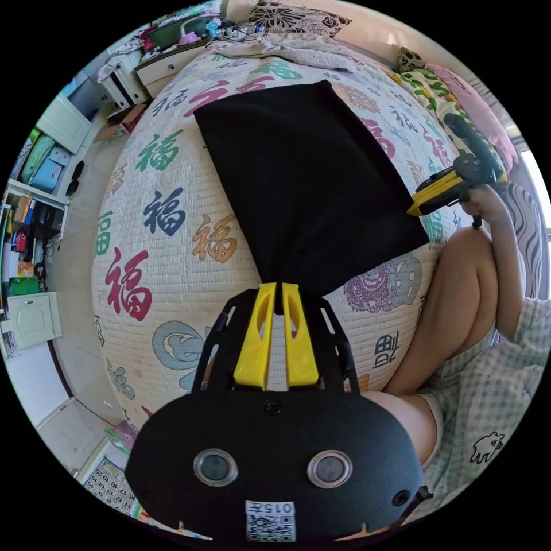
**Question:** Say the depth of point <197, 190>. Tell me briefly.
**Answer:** 0.207m.

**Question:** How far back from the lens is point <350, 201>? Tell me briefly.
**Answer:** 0.217m.

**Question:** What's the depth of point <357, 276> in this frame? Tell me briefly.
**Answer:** About 0.227m from the camera.

